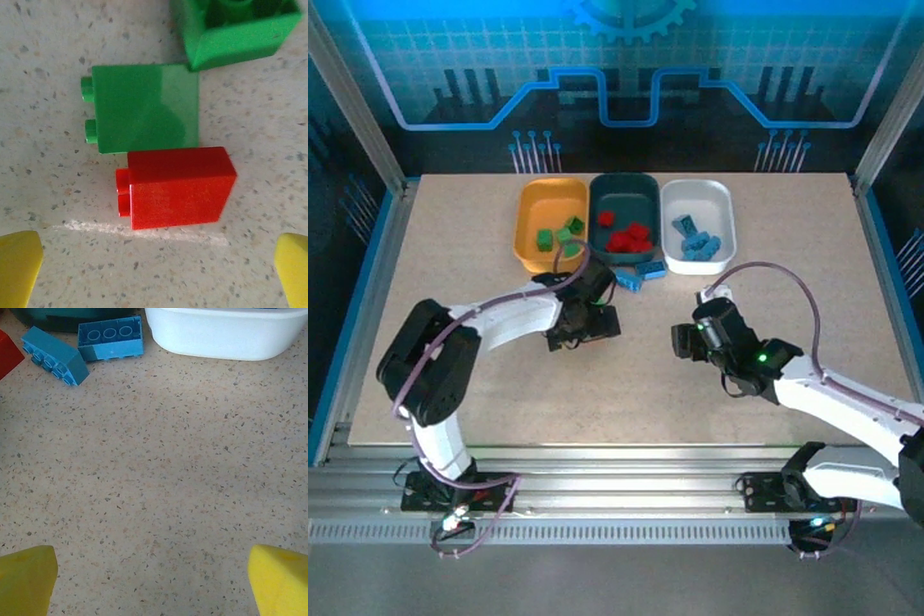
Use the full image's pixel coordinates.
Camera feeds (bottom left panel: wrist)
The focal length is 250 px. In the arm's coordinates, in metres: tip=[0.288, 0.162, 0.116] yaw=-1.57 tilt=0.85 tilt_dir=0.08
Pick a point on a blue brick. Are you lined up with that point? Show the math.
Blue brick: at (54, 354)
Going straight down, the gripper lands at: (164, 562)
Error right in the picture ≈ -0.095 m
Error up in the picture ≈ 0.179 m
Picture right, in the arm's axes = (cos(yaw), sin(yaw)) = (cos(-1.57), sin(-1.57)) = (0.001, -1.000)
Picture up, in the arm's axes = (-sin(yaw), cos(yaw)) = (1.000, 0.001)
Move = error right × picture right + error up × picture up = -0.095 × (0.001, -1.000) + 0.179 × (1.000, 0.001) = (0.179, 0.095) m
Goal = tip + move = (0.288, 0.162) + (0.179, 0.095) = (0.467, 0.257) m
Distance to move = √(0.179² + 0.095²) = 0.203 m
Lined up (within 0.02 m)? 0.203 ≥ 0.02, so no
